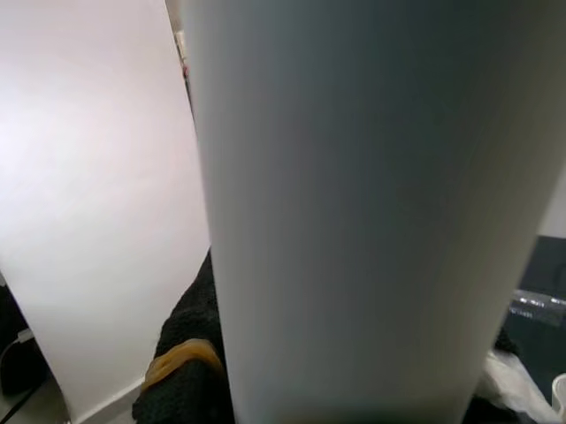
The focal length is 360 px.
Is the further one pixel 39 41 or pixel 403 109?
pixel 39 41

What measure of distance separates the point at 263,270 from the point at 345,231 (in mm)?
15

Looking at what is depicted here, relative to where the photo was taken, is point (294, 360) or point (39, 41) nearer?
point (294, 360)

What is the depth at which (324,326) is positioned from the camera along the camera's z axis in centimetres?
5.8

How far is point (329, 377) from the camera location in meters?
0.062

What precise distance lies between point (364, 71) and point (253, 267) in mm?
33

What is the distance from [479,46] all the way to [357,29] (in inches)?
0.57

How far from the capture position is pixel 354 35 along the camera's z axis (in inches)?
1.66

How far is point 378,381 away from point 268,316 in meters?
0.022

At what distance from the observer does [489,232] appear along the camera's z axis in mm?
53

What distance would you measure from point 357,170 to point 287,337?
0.101ft

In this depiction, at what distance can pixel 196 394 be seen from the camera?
6.1 centimetres

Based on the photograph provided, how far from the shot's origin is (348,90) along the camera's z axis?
4.5 centimetres

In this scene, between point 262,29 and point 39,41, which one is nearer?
point 262,29

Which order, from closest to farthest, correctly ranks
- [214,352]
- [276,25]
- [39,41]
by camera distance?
[276,25] → [214,352] → [39,41]

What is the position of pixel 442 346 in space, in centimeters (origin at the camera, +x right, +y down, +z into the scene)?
(2.7, 2.3, 6.1)

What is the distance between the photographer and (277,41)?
0.147ft

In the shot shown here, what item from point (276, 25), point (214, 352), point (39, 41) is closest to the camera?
point (276, 25)

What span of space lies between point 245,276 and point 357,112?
31mm

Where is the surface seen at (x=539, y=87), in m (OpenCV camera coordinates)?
(0.033, -0.015, 0.045)

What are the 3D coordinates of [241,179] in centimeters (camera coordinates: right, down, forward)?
(-0.6, -0.4, 5.3)

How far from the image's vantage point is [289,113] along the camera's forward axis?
48 millimetres

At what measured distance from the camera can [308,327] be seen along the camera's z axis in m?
0.059
